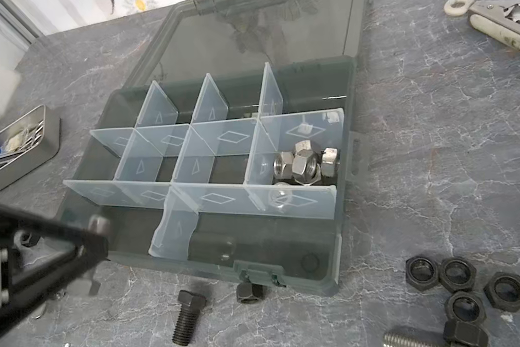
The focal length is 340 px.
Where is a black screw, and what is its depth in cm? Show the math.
Location: (188, 316)
Edges: (181, 345), (194, 293)
Size in pixels = √((194 - 181)² + (345 - 293)²) = 54 px
True size ≈ 4.2 cm
Distance from the camera = focal length · true size / size in pixels = 340 · 4.2 / 54 = 26.4 cm
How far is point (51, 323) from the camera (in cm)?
36.7
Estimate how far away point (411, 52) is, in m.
0.342
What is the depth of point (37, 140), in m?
0.533
